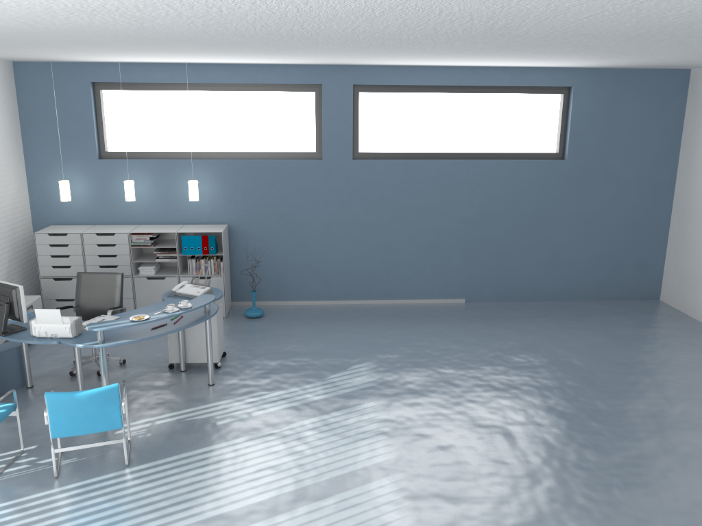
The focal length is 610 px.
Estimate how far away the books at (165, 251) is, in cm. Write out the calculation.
Opposite edges: (154, 251), (177, 251)
True span ≈ 29.4 cm
Span in pixels = 177 - 154 = 23 px
Distance = focal length * true span / span in pixels = 610 * 29.4 / 23 = 779.7 cm
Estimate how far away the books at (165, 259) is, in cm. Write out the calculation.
Opposite edges: (155, 258), (177, 259)
True span ≈ 27.4 cm
Span in pixels = sqrt((177 - 155)^2 + (259 - 258)^2) = 22 px
Distance = focal length * true span / span in pixels = 610 * 27.4 / 22 = 759.7 cm
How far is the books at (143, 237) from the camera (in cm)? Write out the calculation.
Opposite edges: (130, 236), (158, 236)
True span ≈ 35.7 cm
Span in pixels = 158 - 130 = 28 px
Distance = focal length * true span / span in pixels = 610 * 35.7 / 28 = 777.8 cm
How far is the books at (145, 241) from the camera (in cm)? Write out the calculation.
Opposite edges: (131, 242), (155, 241)
True span ≈ 30.6 cm
Span in pixels = sqrt((155 - 131)^2 + (242 - 241)^2) = 24 px
Distance = focal length * true span / span in pixels = 610 * 30.6 / 24 = 777.8 cm
